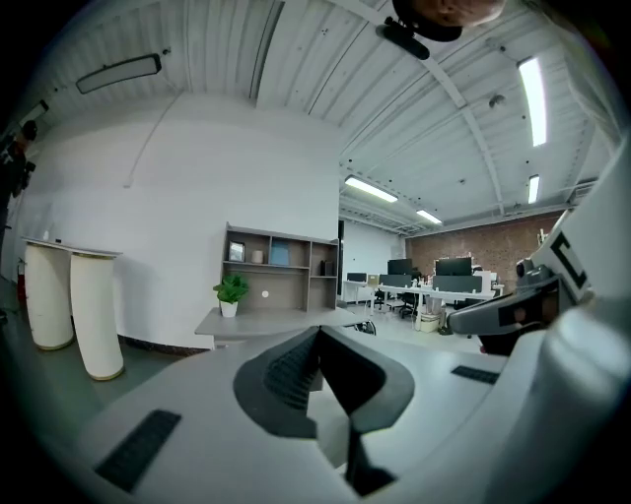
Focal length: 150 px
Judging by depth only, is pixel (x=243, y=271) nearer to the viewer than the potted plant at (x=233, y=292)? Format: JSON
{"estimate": false}
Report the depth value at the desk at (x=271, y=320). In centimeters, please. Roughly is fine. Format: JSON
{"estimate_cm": 84}
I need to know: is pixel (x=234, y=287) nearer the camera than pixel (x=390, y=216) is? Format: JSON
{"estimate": true}
